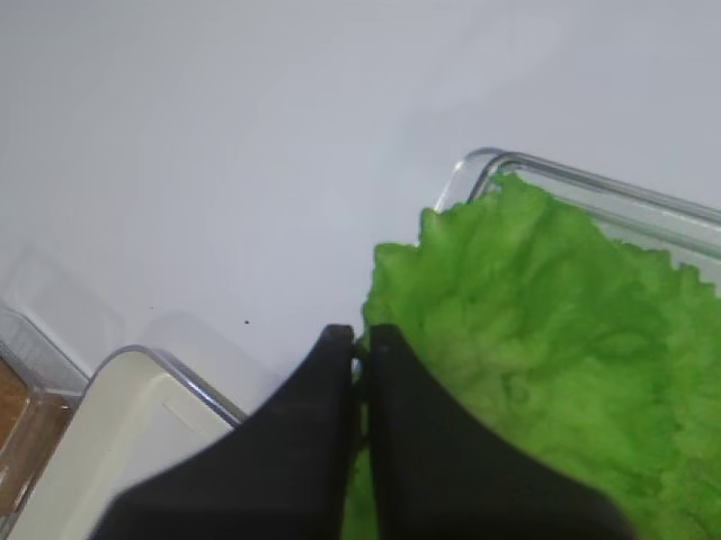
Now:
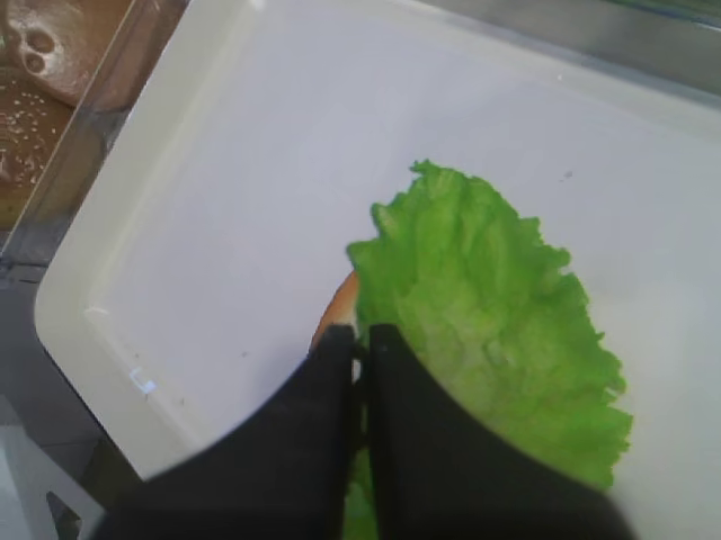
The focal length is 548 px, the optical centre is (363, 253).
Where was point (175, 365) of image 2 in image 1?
out of view
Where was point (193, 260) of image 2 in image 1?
out of view
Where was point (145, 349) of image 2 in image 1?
out of view
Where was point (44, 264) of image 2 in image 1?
out of view
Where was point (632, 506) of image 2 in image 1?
out of view
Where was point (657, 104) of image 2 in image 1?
out of view
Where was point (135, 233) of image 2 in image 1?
out of view
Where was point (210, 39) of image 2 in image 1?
[90, 454]
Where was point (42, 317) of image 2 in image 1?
out of view
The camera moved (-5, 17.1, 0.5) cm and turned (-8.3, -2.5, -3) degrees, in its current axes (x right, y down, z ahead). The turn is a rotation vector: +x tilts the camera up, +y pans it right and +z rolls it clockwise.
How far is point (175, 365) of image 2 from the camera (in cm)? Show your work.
Same point in image 1: out of view, so can't triangulate
Estimated depth ~ 27.4 cm
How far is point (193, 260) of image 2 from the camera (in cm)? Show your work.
Same point in image 1: out of view, so can't triangulate
Estimated depth ~ 28.4 cm
